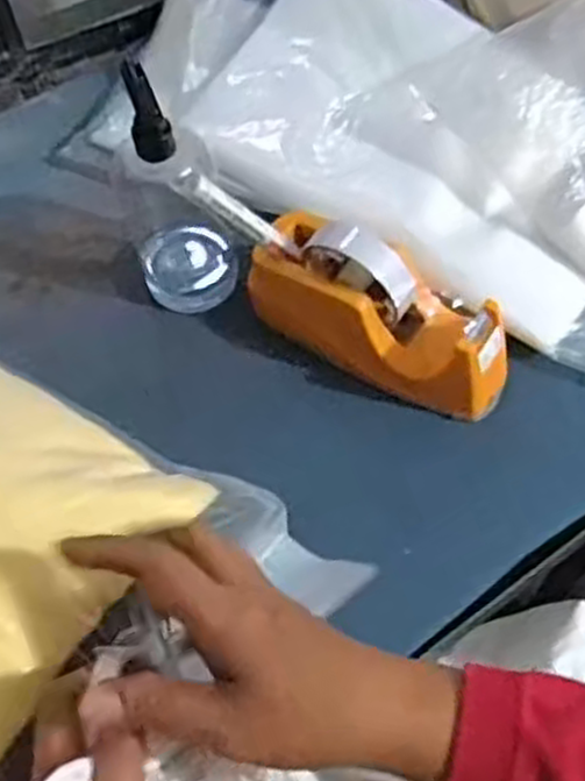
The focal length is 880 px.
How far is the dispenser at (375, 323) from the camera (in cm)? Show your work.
Endpoints: (255, 246), (503, 389)
Physical span ≈ 20.2 cm
Span in the image = √((503 - 255)² + (389 - 246)²) = 286 px
Depth = focal length × physical span / span in the image = 880 × 20.2 / 286 = 62.2 cm
